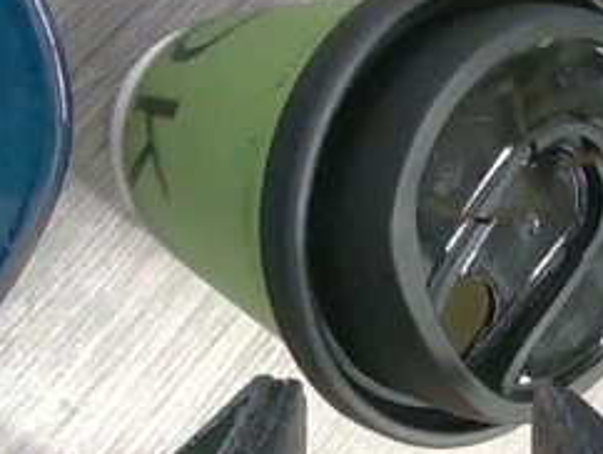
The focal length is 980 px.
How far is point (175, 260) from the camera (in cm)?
25.9
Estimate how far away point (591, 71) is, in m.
0.172
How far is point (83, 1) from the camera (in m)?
0.230
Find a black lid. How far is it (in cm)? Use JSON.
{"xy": [497, 218], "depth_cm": 16.7}
